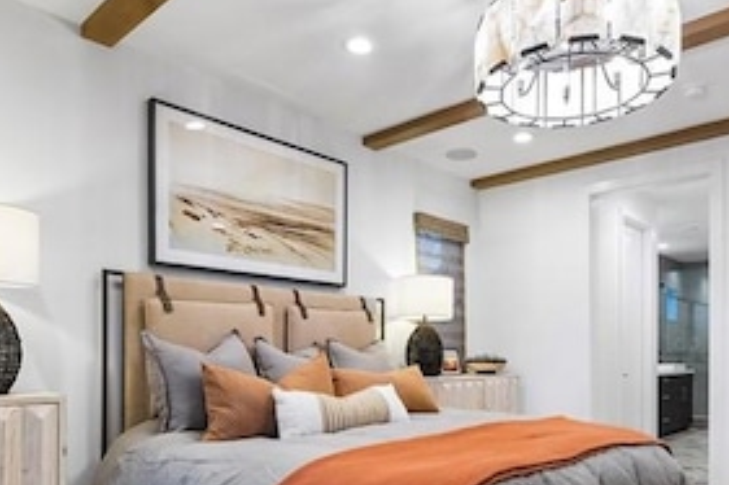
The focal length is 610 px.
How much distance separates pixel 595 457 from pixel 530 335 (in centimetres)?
302

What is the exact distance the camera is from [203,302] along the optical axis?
3.43 meters

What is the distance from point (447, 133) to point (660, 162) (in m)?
1.58

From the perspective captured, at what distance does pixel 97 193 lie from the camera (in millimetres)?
3304

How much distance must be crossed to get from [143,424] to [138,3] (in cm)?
192

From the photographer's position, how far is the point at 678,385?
720cm

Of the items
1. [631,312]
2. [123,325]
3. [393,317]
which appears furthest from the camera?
[631,312]

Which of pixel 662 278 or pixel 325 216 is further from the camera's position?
pixel 662 278

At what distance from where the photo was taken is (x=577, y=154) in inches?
194

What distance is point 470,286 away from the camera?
5487 mm

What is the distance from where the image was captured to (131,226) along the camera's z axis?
11.1ft

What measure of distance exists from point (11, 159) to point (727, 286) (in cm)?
426

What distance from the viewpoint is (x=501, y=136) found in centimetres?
462

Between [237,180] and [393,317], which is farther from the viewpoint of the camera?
[393,317]

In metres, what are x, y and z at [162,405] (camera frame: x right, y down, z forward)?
(-0.95, 0.79, 2.86)

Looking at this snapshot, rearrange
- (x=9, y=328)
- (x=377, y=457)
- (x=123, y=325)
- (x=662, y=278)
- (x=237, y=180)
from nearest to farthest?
(x=377, y=457), (x=9, y=328), (x=123, y=325), (x=237, y=180), (x=662, y=278)

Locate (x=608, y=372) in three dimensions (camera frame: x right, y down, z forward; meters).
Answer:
(2.08, 1.12, 4.95)

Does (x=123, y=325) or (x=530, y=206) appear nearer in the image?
(x=123, y=325)

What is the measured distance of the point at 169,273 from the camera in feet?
11.5

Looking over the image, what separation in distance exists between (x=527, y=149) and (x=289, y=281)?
218cm

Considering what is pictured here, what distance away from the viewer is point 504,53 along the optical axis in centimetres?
223

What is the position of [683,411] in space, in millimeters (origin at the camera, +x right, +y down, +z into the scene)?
(4131, 2195, 7349)

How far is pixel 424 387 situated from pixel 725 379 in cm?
221
